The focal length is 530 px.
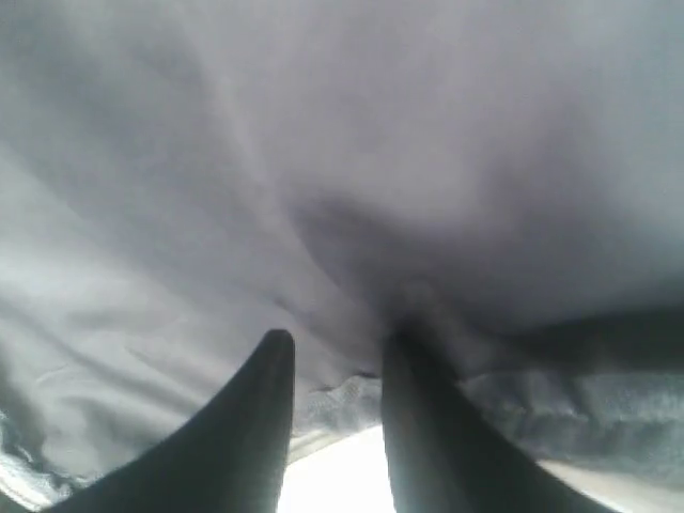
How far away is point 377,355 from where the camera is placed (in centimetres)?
12.1

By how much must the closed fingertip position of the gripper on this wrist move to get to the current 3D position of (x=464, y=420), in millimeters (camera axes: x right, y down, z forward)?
(20, -3, -38)

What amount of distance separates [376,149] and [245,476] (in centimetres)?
5.6

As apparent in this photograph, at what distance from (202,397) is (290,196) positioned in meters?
0.076

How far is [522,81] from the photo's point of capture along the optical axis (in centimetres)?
8.1

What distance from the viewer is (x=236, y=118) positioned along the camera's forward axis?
0.097 meters

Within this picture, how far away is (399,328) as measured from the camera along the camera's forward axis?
11.7 cm

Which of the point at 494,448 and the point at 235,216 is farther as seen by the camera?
the point at 235,216

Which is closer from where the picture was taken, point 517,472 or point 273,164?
point 517,472

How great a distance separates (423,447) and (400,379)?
19 mm

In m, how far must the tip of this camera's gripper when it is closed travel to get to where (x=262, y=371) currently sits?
0.029

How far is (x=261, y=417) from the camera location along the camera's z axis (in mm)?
82

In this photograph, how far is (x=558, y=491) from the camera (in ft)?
0.214

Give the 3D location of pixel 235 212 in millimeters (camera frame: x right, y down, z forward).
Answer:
(-22, -5, 112)

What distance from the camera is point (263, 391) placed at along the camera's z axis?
88mm

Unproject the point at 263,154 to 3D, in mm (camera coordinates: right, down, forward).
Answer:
(-15, -15, 100)

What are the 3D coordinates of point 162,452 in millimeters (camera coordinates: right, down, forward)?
(-23, 29, 70)

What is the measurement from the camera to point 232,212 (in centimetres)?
11.2

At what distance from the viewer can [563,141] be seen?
0.279ft

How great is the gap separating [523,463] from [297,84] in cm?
6.7

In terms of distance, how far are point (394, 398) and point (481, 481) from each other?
36 millimetres

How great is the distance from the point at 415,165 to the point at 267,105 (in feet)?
0.092
